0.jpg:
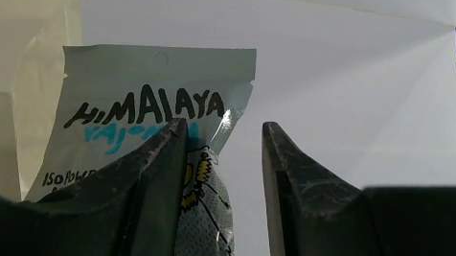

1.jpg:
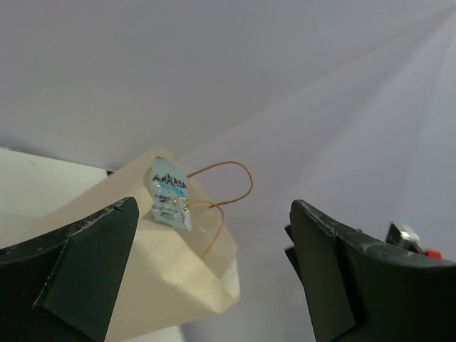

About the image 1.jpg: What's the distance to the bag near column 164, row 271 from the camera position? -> It's about 0.41 m away.
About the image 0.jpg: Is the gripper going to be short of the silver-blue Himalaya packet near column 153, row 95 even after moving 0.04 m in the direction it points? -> no
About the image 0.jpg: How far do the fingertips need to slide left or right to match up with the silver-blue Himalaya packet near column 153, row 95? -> Estimate: 0.03 m left.
